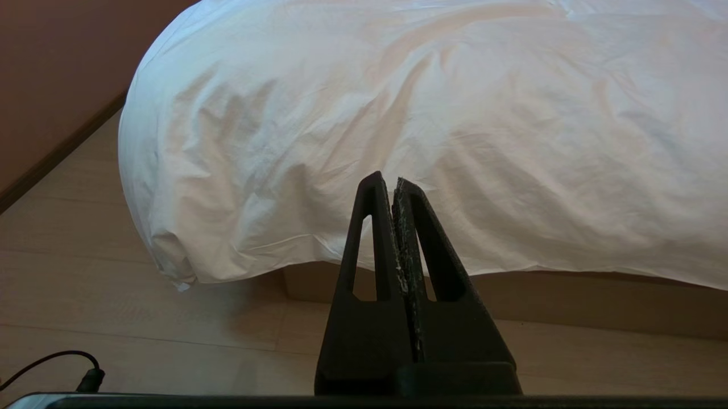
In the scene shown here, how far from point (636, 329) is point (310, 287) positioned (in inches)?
30.93

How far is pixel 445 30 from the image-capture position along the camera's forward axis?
53.6 cm

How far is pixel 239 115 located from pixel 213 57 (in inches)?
3.60

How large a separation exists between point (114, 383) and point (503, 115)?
0.857 metres

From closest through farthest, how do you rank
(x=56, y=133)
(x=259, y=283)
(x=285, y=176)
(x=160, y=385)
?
(x=285, y=176)
(x=160, y=385)
(x=259, y=283)
(x=56, y=133)

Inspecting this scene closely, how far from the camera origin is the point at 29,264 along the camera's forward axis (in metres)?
0.905

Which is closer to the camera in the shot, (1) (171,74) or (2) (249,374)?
(1) (171,74)

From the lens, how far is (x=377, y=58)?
47.5cm

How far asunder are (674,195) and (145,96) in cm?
68.6

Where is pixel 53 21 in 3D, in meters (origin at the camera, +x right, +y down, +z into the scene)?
(-0.955, -0.574, 1.116)

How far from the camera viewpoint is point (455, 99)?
1.473 ft

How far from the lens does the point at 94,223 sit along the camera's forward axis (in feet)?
3.298

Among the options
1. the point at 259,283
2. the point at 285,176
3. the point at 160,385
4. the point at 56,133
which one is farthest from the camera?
the point at 56,133

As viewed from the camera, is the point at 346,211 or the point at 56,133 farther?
the point at 56,133

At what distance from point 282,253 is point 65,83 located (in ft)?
3.857

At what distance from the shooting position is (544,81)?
18.06 inches

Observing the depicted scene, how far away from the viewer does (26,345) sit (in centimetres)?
77.0

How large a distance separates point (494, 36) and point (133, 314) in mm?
916

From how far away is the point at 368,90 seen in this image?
451 millimetres

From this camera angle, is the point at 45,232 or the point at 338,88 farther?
the point at 45,232

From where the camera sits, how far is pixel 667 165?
429 mm

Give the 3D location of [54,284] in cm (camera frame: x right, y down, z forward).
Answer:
(-74.2, 18.1, 87.1)

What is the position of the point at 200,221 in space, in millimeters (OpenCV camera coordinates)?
(-209, 17, 467)
